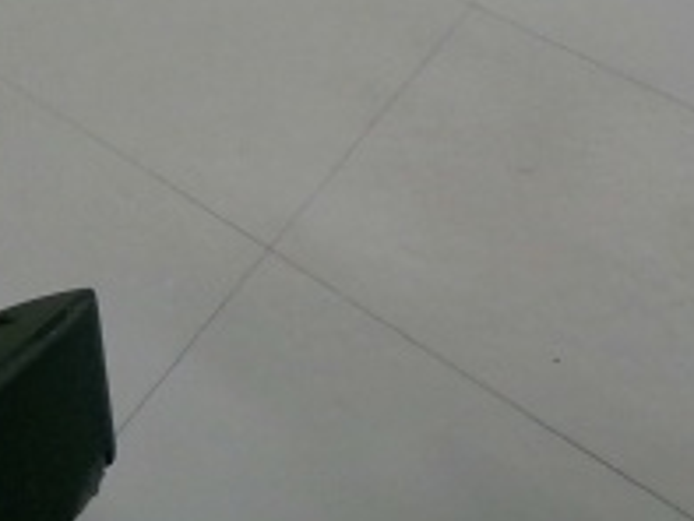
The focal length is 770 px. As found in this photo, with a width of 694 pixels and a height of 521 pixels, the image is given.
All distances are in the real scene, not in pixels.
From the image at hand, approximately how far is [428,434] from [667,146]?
0.10m

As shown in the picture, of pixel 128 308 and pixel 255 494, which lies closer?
pixel 255 494

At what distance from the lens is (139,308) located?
0.19 meters

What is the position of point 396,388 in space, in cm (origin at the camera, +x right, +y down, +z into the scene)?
(1.2, 3.0, 17.5)

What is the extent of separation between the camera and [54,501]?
0.269ft

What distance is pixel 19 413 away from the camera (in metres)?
0.08

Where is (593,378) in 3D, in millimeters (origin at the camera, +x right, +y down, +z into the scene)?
(56, 27, 170)

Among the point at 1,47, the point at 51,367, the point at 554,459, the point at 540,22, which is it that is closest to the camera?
the point at 51,367

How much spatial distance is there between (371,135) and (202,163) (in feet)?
0.15

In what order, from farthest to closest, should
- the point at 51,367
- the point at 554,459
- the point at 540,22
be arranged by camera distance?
the point at 540,22, the point at 554,459, the point at 51,367

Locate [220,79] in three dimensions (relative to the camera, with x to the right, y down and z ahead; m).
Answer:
(-0.035, -0.051, 0.219)

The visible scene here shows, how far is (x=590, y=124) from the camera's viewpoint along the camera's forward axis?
19.7cm

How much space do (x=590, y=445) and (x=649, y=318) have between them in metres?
0.03

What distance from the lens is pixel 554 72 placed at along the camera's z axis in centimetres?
20.6

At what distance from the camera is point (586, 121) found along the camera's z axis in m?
0.20

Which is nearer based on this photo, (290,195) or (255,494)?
(255,494)

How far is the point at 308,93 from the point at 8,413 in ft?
0.50

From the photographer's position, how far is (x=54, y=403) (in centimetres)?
8.2

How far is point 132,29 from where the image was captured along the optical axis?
0.23m

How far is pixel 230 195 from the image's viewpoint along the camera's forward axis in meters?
0.20

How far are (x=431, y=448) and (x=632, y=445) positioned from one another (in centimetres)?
4.4

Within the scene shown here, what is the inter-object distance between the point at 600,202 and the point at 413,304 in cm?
5.4

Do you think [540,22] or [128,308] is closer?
[128,308]
